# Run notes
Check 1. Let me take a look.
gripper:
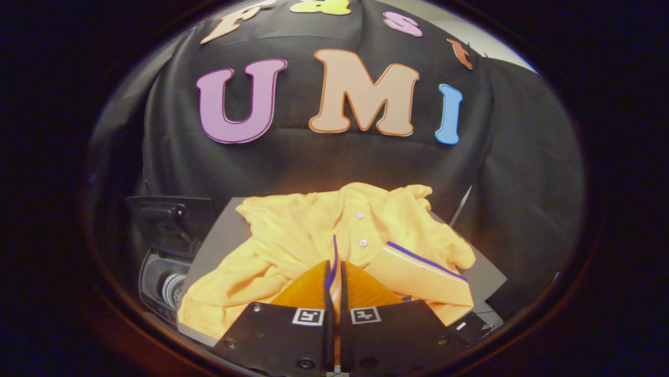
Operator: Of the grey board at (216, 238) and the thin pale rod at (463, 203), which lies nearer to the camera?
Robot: The grey board.
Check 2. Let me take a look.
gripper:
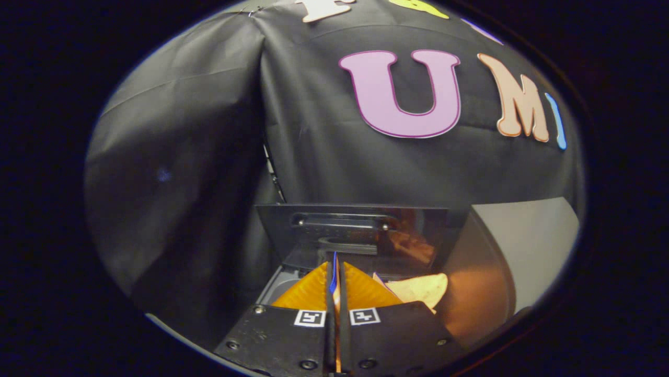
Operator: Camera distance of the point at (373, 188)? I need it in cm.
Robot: 50.1 centimetres.
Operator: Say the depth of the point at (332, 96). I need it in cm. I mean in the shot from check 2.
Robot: 39.2 centimetres.
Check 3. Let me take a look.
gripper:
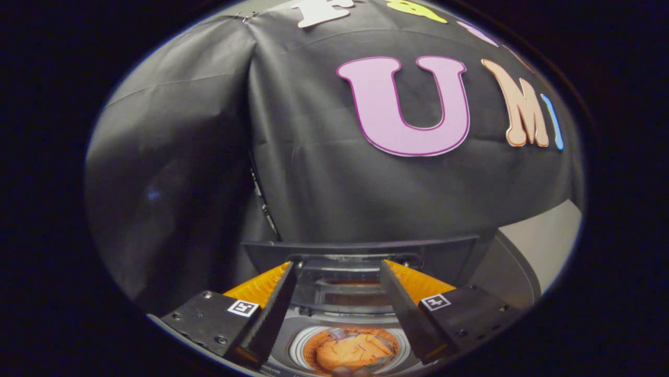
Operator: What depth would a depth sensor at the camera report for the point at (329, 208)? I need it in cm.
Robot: 44.8 centimetres.
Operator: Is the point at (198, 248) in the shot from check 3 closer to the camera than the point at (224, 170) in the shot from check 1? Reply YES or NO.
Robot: YES.
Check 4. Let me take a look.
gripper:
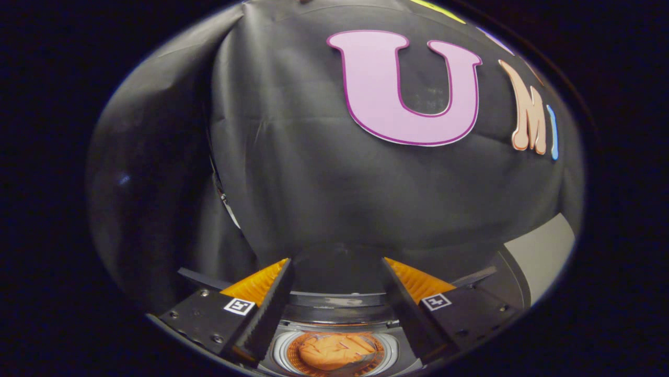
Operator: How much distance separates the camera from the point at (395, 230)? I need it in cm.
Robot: 38.1 centimetres.
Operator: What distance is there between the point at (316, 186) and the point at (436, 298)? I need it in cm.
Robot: 30.1 centimetres.
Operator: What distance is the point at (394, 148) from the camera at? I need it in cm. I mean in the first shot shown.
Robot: 52.5 centimetres.
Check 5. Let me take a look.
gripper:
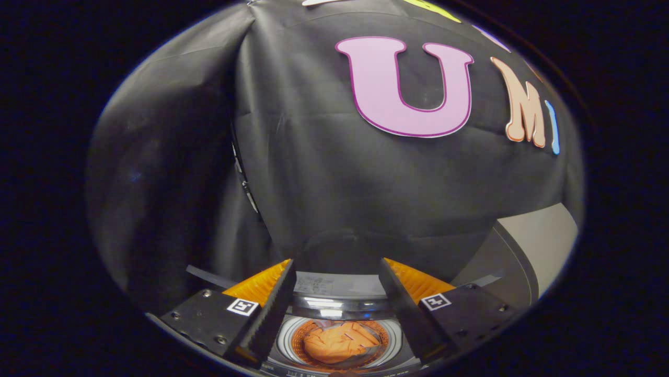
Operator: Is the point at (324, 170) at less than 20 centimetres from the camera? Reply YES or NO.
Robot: NO.
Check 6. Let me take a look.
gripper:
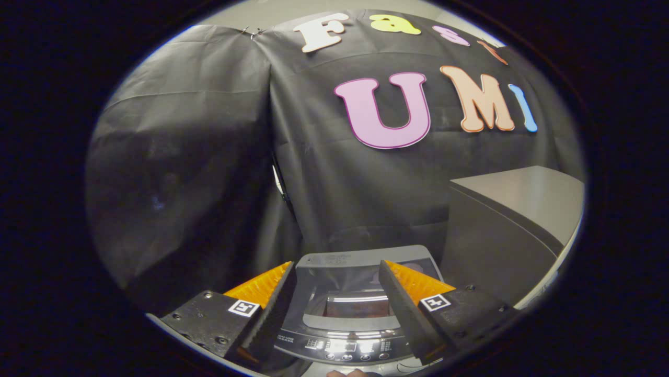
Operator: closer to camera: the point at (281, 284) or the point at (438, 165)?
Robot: The point at (281, 284).
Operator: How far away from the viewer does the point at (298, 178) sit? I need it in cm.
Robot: 42.2 centimetres.
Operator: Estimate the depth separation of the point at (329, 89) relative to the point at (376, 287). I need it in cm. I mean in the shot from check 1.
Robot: 28.7 centimetres.
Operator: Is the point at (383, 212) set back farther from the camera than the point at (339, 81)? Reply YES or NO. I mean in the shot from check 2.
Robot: NO.
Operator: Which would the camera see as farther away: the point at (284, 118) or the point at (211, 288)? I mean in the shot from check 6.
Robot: The point at (284, 118).
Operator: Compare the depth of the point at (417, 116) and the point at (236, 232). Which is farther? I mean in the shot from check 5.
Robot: The point at (236, 232).
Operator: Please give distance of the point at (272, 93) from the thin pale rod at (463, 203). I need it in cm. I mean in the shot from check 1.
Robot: 98.8 centimetres.
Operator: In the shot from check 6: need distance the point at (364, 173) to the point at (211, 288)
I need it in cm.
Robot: 47.5 centimetres.
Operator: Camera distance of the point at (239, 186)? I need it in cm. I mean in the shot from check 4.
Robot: 27.8 centimetres.
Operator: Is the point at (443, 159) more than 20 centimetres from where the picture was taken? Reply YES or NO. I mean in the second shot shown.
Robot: YES.
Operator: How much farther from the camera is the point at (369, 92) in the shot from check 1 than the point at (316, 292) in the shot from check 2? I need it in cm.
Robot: 31.2 centimetres.
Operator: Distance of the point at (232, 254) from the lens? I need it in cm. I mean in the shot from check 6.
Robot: 31.6 centimetres.
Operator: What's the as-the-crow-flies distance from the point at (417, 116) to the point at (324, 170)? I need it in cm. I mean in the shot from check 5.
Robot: 20.6 centimetres.
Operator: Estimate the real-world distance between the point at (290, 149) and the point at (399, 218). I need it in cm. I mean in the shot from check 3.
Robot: 33.9 centimetres.
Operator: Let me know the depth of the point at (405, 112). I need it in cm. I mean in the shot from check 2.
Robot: 36.1 centimetres.
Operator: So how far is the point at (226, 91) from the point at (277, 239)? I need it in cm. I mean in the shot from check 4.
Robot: 36.1 centimetres.
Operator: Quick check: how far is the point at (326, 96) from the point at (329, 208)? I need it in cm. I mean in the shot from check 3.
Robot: 32.3 centimetres.
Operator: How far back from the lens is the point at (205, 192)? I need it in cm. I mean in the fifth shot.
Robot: 24.0 centimetres.
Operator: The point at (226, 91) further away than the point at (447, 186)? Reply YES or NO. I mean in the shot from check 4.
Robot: NO.
